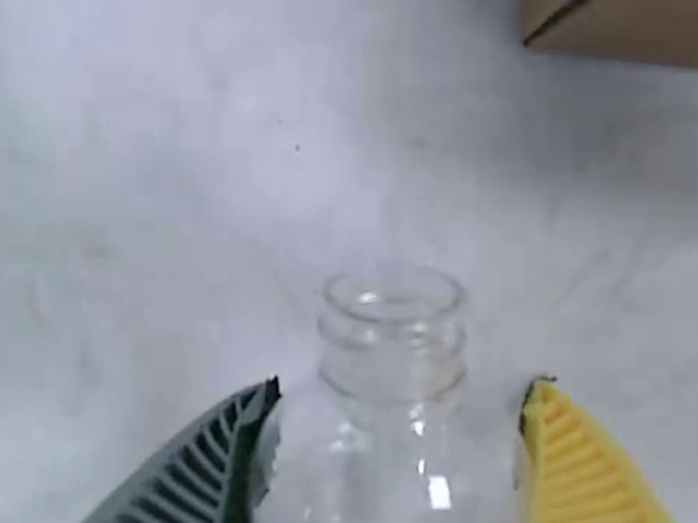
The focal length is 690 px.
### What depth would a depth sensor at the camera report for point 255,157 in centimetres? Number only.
15.2

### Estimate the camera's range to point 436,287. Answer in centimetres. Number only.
15.3

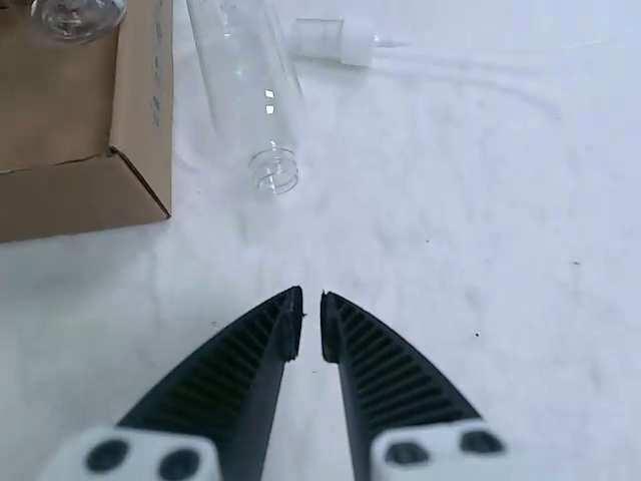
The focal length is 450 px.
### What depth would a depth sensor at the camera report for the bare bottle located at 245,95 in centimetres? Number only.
26.9

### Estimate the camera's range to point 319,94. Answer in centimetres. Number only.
27.4

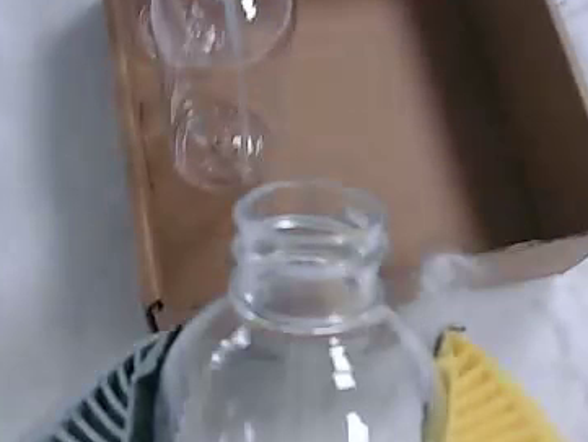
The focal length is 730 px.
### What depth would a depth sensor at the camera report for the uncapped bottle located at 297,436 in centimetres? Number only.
10.7

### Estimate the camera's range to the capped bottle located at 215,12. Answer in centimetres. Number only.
21.3

